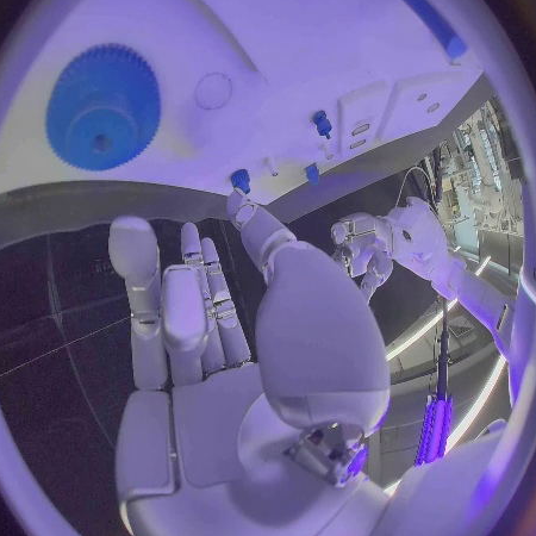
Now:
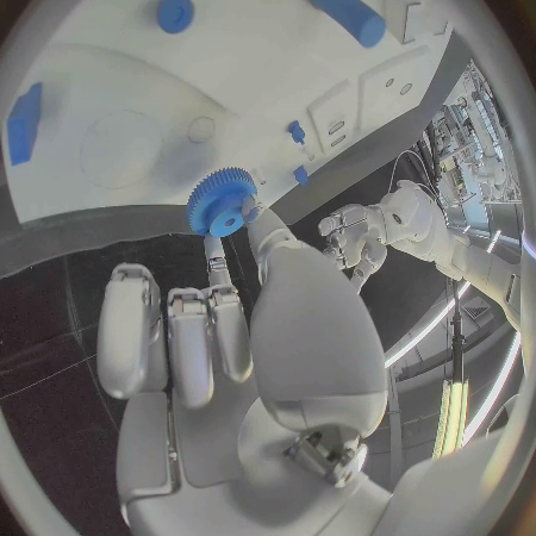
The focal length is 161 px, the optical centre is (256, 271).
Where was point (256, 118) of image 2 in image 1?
[283, 94]
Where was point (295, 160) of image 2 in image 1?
[312, 155]
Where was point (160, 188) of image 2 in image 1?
[152, 163]
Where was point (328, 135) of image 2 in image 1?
[350, 135]
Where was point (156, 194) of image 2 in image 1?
[147, 170]
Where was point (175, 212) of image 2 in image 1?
[169, 194]
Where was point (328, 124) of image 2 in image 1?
[354, 123]
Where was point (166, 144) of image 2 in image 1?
[165, 102]
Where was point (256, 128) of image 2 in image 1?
[280, 107]
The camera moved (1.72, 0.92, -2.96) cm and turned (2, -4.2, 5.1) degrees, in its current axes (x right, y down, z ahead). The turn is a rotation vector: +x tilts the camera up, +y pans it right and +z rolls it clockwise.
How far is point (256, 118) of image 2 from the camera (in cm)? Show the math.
Same point in image 1: (283, 94)
Lens distortion: too large to triangulate
Depth ≈ 12.2 cm
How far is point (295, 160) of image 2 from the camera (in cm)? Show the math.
Same point in image 1: (312, 155)
Lens distortion: too large to triangulate
Depth ≈ 22.3 cm
